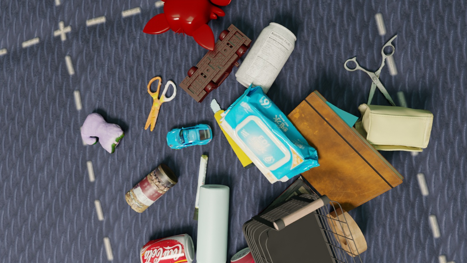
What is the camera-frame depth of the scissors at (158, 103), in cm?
76.0
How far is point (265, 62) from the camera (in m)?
0.667
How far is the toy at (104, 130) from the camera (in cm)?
75.9
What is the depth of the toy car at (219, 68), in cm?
72.3
